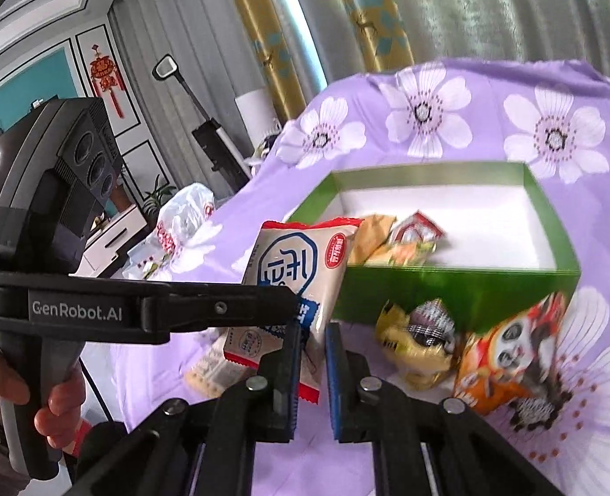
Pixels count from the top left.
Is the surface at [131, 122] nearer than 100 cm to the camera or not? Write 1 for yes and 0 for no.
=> 0
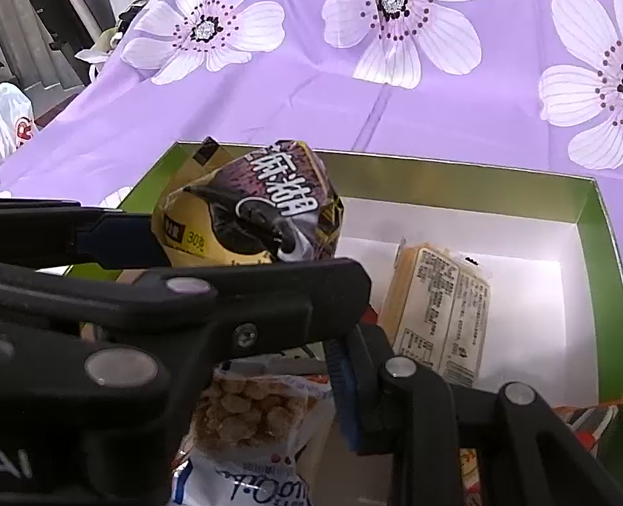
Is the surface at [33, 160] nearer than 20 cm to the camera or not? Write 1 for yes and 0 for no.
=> 0
